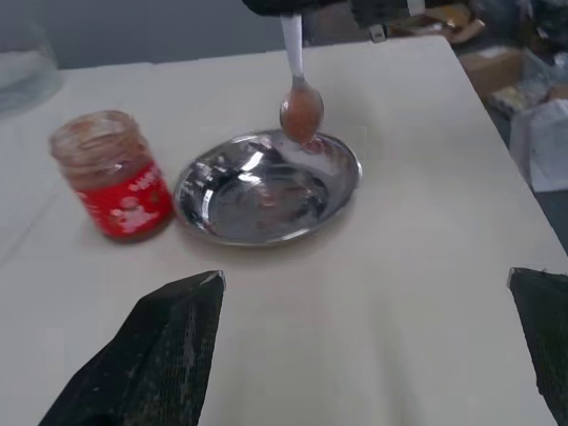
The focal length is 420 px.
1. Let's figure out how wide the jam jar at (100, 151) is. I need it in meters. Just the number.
0.057
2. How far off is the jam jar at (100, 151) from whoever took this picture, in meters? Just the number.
0.280
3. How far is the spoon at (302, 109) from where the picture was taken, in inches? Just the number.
11.2
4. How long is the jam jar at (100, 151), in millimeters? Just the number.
95
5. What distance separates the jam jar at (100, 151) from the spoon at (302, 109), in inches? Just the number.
5.5
